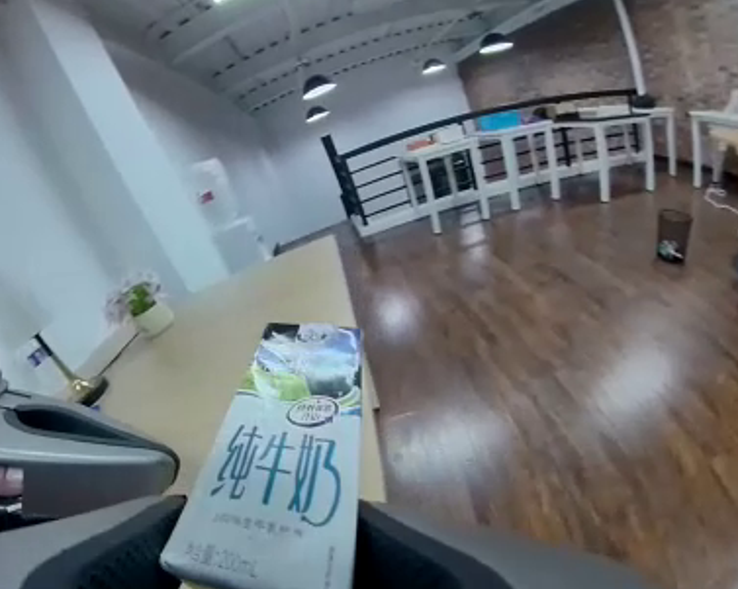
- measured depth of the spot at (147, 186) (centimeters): 116.9
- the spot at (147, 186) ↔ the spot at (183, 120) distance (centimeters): 217.9
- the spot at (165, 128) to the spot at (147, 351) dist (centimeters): 266.0
